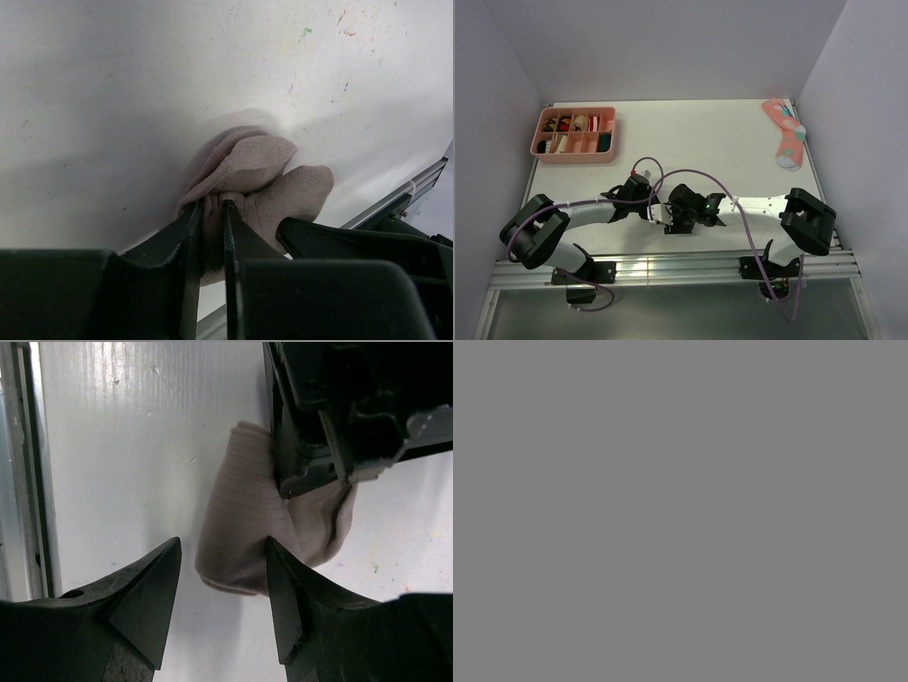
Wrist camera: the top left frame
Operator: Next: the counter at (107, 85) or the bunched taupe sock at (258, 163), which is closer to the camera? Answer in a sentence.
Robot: Between the bunched taupe sock at (258, 163) and the counter at (107, 85), the nearer to the camera turns out to be the counter.
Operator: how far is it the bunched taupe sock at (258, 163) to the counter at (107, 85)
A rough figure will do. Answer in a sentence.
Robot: The vector from the bunched taupe sock at (258, 163) to the counter at (107, 85) has a length of 8 cm.
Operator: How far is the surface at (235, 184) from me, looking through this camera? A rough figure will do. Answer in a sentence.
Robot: The camera's distance to the surface at (235, 184) comes out to 15 cm.
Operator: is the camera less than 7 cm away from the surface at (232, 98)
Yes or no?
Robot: No.
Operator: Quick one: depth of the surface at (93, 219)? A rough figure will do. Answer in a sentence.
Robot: Relative to the camera, the surface at (93, 219) sits at a depth of 12 cm.
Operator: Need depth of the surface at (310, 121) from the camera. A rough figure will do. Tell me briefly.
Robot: The depth of the surface at (310, 121) is 19 cm.
